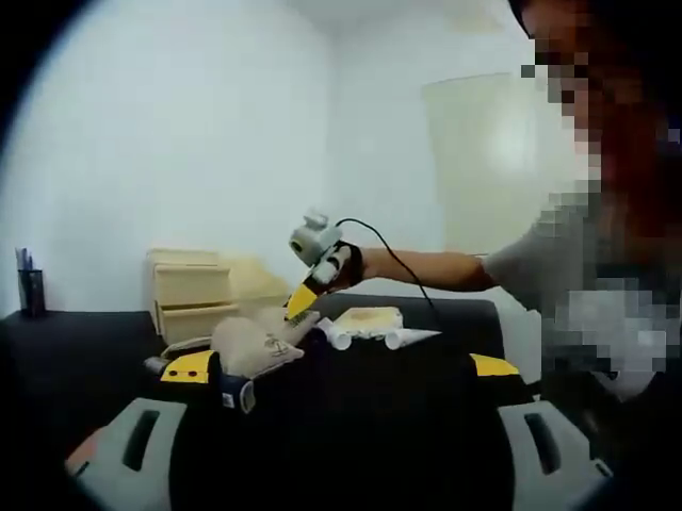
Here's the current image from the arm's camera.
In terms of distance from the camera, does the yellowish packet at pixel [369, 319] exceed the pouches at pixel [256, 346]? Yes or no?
yes
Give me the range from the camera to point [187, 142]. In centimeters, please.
roughly 48.3 cm
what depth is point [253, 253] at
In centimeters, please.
roughly 70.1 cm
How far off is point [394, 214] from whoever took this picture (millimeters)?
roughly 825 mm
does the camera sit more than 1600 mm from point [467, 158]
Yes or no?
no
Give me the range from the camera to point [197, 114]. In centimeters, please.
roughly 49.2 cm
